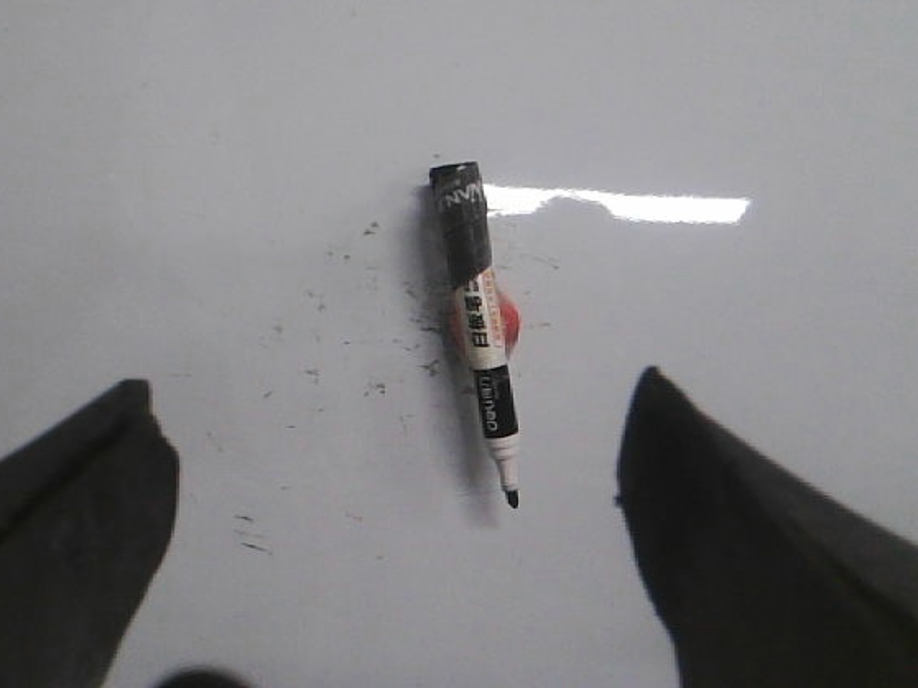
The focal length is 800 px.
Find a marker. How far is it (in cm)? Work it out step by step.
Position in the image: (456, 181)
Opposite edges: (453, 165), (518, 495)
Size in pixels = sqrt((518 - 453)^2 + (495 - 165)^2) = 336 px
Actual size ≈ 13.6 cm
Distance from the camera = focal length * actual size / size in pixels = 800 * 13.6 / 336 = 32.4 cm
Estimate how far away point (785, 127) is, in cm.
34.0
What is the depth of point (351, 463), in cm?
34.7
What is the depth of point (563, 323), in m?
0.34
